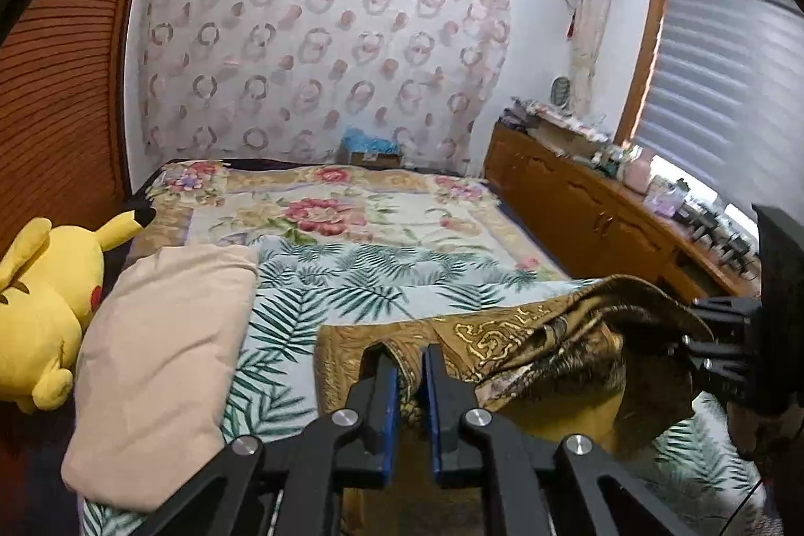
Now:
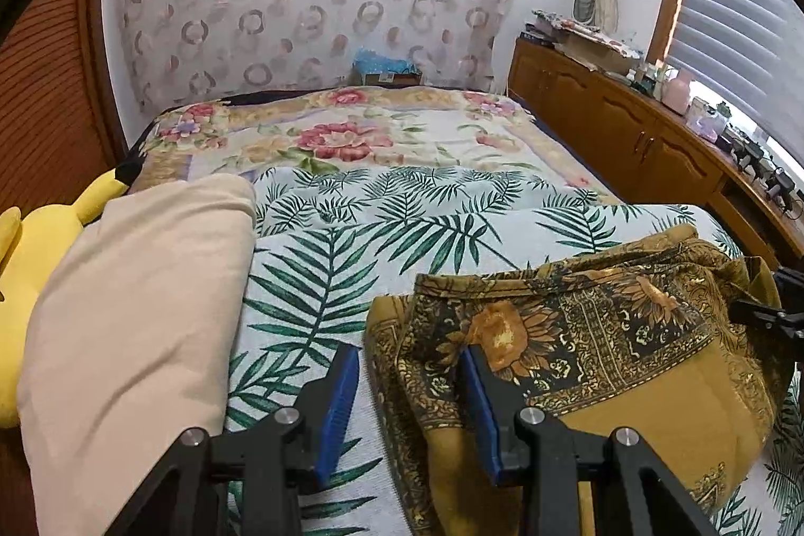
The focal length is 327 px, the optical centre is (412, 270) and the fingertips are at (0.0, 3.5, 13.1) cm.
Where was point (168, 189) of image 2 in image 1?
[205, 248]
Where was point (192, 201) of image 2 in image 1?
[220, 259]
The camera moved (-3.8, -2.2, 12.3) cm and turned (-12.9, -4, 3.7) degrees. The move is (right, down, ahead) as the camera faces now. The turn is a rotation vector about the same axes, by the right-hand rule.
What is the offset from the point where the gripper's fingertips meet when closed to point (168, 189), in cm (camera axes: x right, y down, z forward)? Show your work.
In image 1: (205, 248)
Lens distortion: too large to triangulate
Estimated depth ~ 14.4 cm
Right of the camera ~ -14.0 cm
Down from the camera ~ -4.6 cm
From the fingertips = (right, down, depth) - fingertips = (-14.0, -4.6, 14.4) - (0.0, 3.5, 13.1) = (-14.0, -8.1, 1.3) cm
Is that point where the fingertips would close? no
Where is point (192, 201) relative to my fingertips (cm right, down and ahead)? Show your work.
In image 1: (220, 259)
Lens distortion: too large to triangulate
Estimated depth ~ 14.3 cm
Right of the camera ~ -11.8 cm
Down from the camera ~ -3.7 cm
From the fingertips = (right, down, depth) - fingertips = (-11.8, -3.7, 14.3) - (0.0, 3.5, 13.1) = (-11.8, -7.2, 1.2) cm
Is that point where the fingertips would close? no
